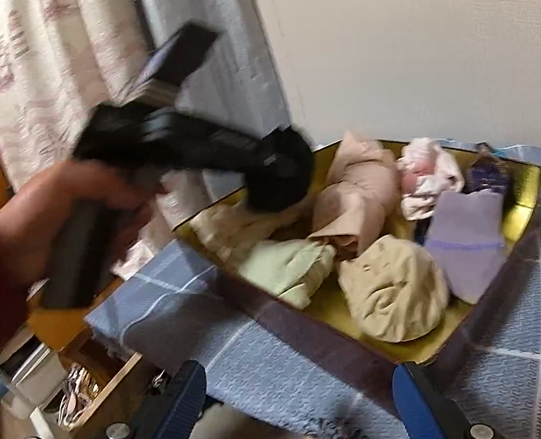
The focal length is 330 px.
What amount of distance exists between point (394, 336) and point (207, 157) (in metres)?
0.159

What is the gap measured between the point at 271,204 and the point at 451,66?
1.400 ft

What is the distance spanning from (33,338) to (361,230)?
56.55 inches

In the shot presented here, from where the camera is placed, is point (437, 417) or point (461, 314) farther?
point (461, 314)

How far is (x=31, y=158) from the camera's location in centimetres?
88.7

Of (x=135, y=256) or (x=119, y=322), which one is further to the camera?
(x=135, y=256)

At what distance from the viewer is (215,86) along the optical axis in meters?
0.669

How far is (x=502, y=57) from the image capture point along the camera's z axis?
0.391m

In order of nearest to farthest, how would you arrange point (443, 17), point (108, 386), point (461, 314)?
point (461, 314)
point (108, 386)
point (443, 17)

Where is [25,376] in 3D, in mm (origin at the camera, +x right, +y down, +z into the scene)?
(-1022, 566, 948)

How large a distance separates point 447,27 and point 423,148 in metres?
0.362

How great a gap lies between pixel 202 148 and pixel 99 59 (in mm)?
621

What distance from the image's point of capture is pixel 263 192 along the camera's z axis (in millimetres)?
285

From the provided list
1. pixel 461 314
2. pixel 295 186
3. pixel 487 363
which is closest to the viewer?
pixel 487 363

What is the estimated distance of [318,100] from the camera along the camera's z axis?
62.8cm

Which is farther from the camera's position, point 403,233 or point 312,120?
point 312,120

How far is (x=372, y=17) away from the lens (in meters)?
0.483

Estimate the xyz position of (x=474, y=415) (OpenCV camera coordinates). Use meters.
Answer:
(0.108, 0.100, 0.126)

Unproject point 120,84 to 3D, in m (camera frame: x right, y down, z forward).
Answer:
(-0.321, -0.299, 0.610)

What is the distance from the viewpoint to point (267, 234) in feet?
0.992

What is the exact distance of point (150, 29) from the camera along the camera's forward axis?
1.974ft

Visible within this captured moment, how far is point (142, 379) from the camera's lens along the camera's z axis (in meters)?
0.353
